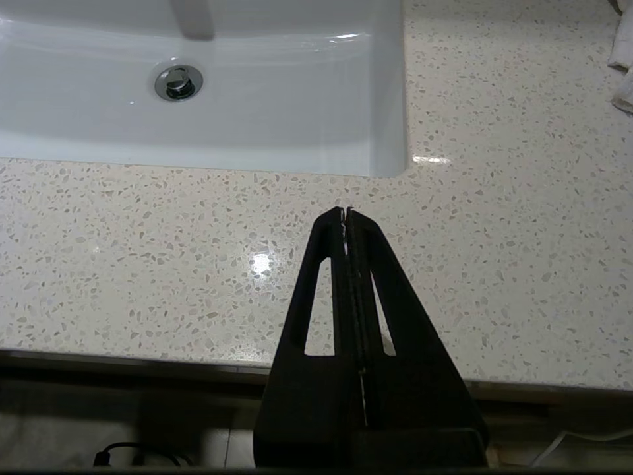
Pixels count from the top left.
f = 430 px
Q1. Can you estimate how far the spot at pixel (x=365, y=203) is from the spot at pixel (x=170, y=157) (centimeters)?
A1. 26.9

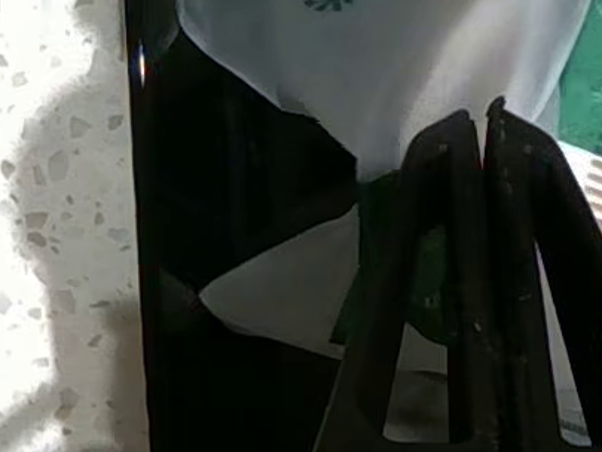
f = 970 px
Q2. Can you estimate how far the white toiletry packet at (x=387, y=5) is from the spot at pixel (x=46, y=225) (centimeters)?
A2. 8.3

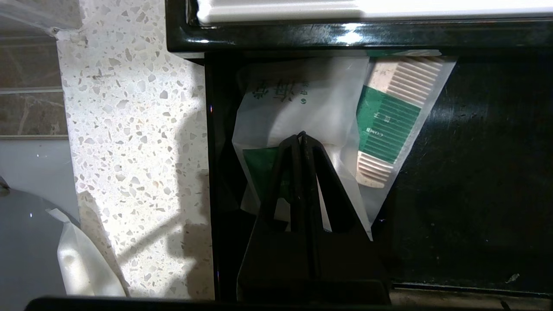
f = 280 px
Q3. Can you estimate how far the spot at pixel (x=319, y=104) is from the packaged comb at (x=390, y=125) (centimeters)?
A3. 3.8

